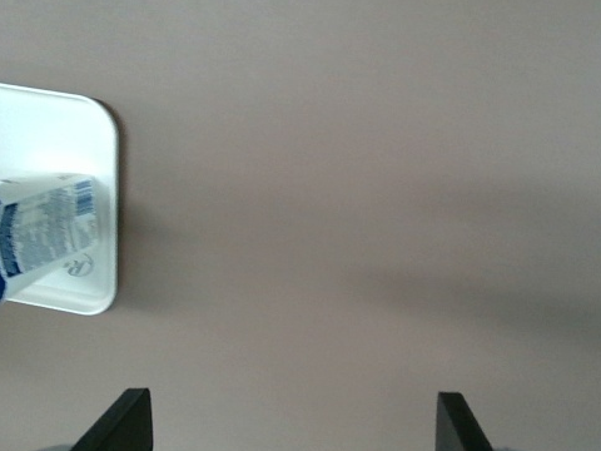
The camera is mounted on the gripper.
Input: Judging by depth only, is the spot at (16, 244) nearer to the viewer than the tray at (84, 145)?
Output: yes
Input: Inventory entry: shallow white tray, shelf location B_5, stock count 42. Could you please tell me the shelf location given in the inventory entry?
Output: The shelf location given is B_5.
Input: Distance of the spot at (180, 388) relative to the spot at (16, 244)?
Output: 23.2 cm
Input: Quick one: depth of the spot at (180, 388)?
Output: 53.5 cm
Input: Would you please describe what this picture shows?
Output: The picture shows a plain greyish-brown surface with a white tray at the left edge holding a white item with blue printing, and two black gripper tips at the bottom.
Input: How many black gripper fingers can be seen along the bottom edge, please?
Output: Two gripper fingers
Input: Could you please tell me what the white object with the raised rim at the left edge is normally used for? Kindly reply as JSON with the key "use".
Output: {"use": "holding or carrying items"}
